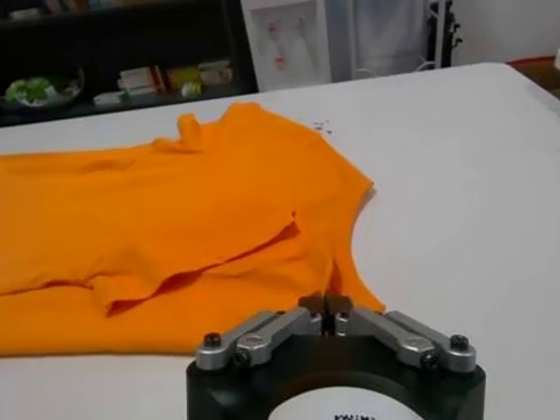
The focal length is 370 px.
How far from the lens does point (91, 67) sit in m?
1.885

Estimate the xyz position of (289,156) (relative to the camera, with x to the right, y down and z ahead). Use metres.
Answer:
(0.010, -0.056, 0.395)

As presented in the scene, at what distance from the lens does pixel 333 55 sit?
174.2cm

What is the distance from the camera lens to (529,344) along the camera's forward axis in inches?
7.80

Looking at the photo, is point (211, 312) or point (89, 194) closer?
point (211, 312)

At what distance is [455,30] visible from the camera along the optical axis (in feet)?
5.039

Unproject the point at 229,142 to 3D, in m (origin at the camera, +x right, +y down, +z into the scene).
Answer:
(-0.059, -0.080, 0.448)

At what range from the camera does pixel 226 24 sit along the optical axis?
145.4cm

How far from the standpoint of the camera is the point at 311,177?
35.5 cm

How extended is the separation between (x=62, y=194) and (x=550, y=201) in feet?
1.546

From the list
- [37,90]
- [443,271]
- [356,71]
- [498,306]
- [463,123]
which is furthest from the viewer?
[37,90]

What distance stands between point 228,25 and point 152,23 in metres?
0.501

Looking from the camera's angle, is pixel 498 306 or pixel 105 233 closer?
pixel 498 306

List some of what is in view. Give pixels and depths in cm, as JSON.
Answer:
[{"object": "sleeve", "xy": [210, 268], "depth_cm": 28.3}]

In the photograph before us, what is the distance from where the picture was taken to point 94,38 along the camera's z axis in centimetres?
180.5

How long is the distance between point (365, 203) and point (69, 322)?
24.1cm

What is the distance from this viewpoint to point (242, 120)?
0.481m

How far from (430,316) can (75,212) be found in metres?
0.344
